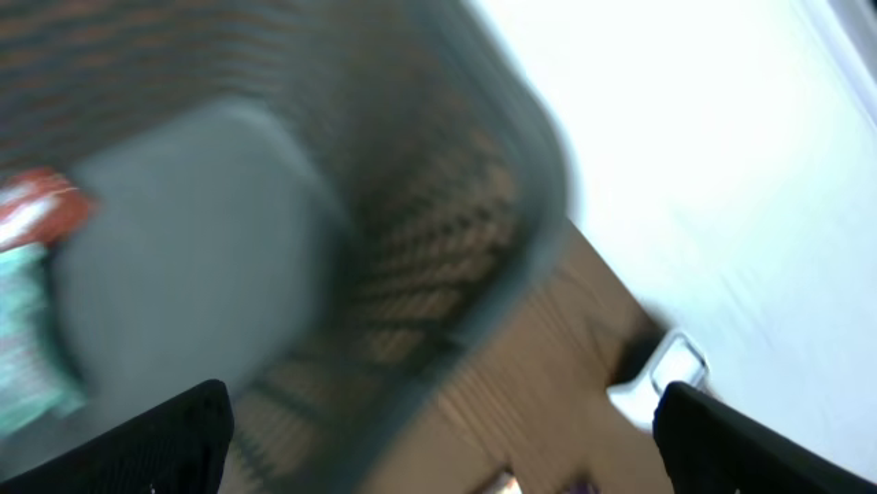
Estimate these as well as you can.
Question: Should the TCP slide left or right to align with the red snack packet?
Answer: left

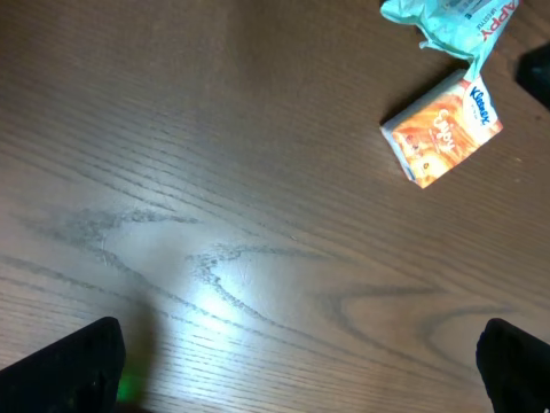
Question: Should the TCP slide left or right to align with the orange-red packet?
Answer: right

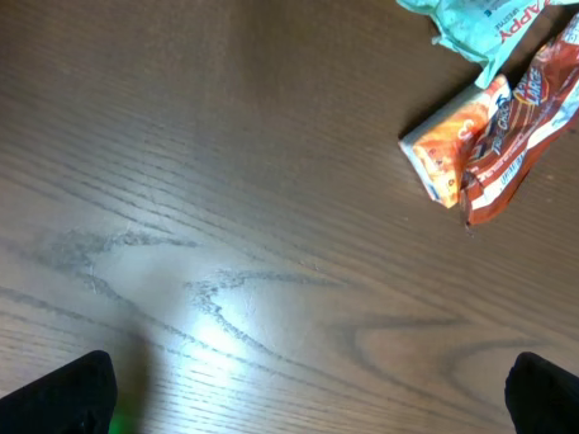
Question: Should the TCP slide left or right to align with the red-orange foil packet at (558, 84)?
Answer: right

